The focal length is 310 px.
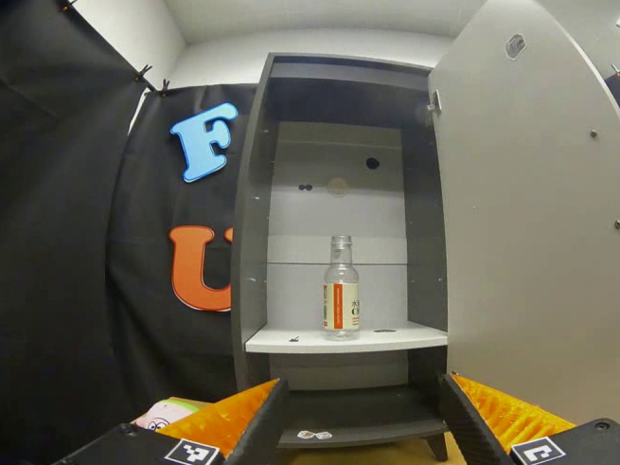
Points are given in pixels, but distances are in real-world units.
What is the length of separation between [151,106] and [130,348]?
104.5 centimetres

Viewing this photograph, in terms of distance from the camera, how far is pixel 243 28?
6.010ft

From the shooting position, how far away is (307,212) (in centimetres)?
75.4

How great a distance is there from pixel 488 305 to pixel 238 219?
0.393 meters

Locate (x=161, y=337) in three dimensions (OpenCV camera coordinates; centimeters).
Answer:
(-49.7, 36.7, 84.5)

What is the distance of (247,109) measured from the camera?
111.8cm

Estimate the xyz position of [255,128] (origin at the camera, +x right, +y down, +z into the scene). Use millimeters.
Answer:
(-102, -203, 496)

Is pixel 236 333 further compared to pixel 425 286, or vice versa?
pixel 425 286

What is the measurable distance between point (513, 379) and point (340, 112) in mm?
756

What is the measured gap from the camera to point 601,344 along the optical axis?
0.492 ft

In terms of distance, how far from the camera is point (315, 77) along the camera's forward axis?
1.836ft

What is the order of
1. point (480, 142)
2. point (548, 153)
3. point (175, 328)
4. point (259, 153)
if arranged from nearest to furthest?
point (548, 153), point (480, 142), point (259, 153), point (175, 328)

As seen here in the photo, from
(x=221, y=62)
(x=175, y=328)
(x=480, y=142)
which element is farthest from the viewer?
(x=221, y=62)

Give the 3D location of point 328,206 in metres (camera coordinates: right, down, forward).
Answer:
(0.047, -0.073, 0.761)

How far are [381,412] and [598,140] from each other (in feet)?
1.955

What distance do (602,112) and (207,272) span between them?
97.8 cm

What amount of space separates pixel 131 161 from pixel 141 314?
0.611 m

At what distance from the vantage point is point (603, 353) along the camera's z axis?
0.475ft

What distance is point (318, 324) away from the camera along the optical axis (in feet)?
2.267

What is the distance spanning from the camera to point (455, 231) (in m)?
0.454

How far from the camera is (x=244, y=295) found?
0.460 m

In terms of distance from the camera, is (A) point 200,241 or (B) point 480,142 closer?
(B) point 480,142

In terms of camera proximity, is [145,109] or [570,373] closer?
[570,373]
